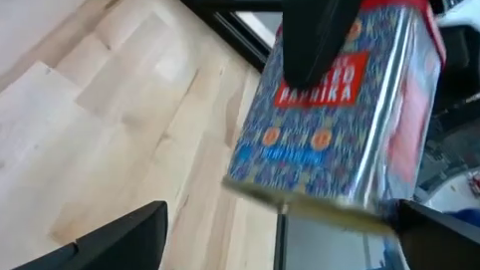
> The gripper must shift which way to line up with the smoked paprika tin at (329,147), left or right?
A. right
B. left
A.
